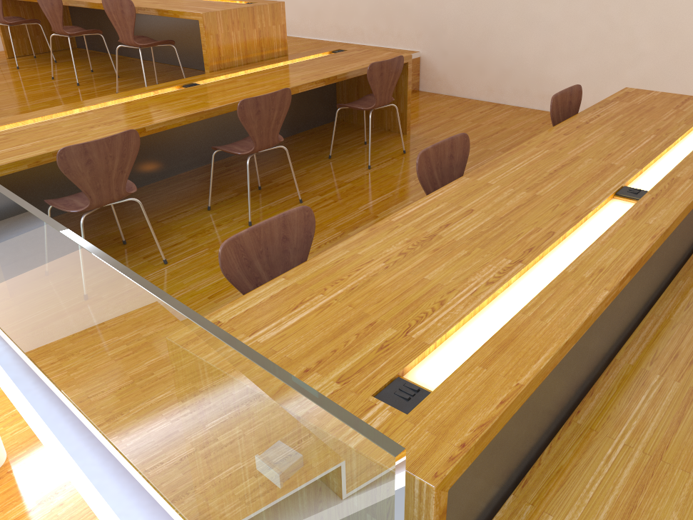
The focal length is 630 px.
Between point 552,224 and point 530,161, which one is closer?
point 552,224

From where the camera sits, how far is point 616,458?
157 cm

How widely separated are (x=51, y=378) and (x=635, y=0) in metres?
4.69

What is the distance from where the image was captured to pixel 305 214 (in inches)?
79.0

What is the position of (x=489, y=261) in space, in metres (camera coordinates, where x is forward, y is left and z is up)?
(1.83, -0.42, 0.00)

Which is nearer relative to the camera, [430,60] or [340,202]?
[340,202]

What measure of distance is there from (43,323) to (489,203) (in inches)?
62.2

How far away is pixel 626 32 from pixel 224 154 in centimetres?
321

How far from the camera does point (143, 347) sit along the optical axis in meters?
1.55

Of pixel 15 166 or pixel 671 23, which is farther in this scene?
pixel 671 23

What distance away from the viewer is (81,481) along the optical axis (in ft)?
7.71

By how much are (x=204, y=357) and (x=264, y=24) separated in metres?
3.77

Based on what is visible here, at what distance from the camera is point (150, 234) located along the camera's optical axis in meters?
3.46

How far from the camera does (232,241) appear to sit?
71.0 inches

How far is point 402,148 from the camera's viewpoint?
4.68m

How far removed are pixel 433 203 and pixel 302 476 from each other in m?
1.25

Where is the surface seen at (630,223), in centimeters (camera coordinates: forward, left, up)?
(204, -92, 12)

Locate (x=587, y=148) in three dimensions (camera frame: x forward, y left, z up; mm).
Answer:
(2703, -1031, 476)

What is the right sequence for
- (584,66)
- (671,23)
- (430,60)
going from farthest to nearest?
(430,60)
(584,66)
(671,23)

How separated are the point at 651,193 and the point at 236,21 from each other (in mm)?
3141

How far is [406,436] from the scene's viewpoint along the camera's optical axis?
122cm

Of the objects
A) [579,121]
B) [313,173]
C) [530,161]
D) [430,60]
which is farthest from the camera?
[430,60]

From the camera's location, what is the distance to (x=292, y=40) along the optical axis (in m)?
6.85
